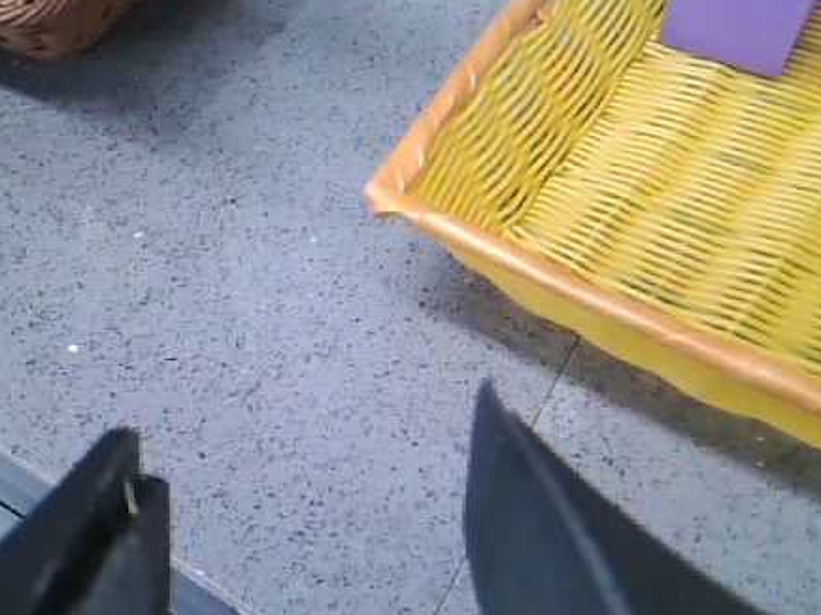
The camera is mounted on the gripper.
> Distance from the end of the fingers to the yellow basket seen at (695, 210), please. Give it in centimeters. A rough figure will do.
33
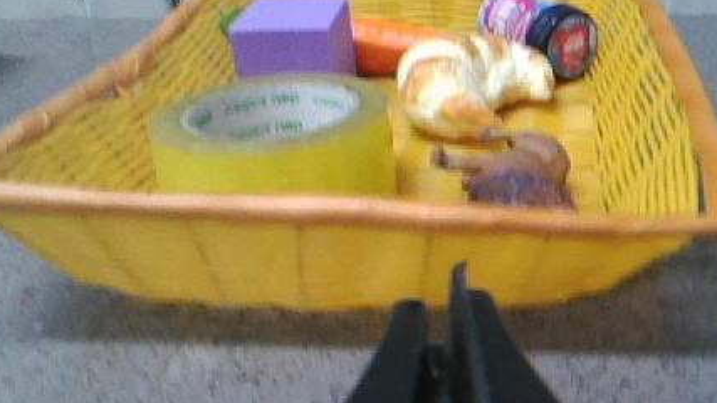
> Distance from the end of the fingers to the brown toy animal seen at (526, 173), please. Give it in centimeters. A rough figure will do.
24
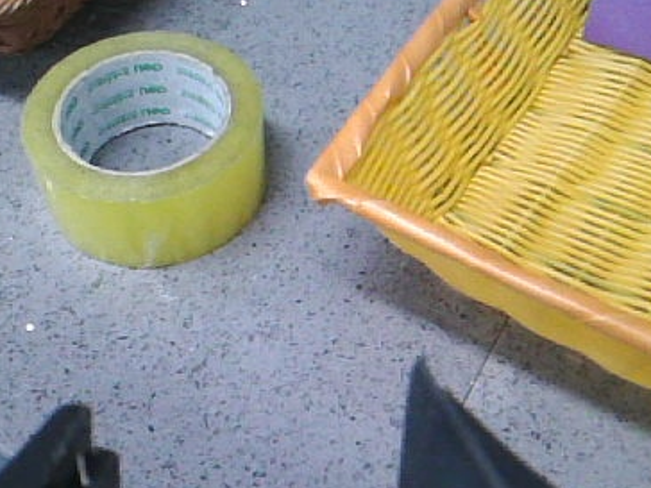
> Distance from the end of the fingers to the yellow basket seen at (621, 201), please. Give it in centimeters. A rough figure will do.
33
